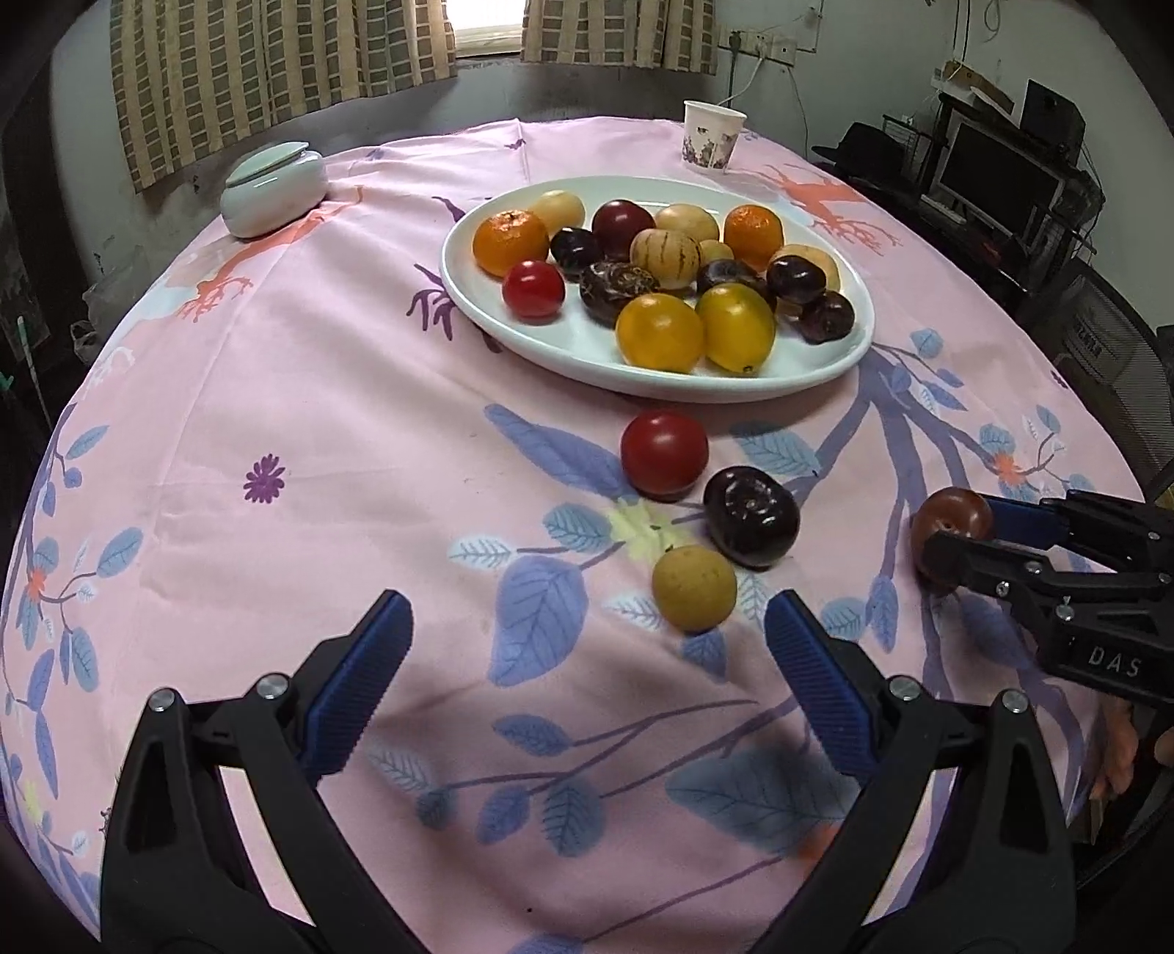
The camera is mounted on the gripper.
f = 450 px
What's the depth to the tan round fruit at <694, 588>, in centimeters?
12.6 cm

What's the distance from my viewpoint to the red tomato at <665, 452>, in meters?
0.157 m

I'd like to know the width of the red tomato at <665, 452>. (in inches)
1.3 in

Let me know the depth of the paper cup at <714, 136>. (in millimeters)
382 mm

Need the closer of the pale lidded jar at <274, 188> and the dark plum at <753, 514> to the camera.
The dark plum

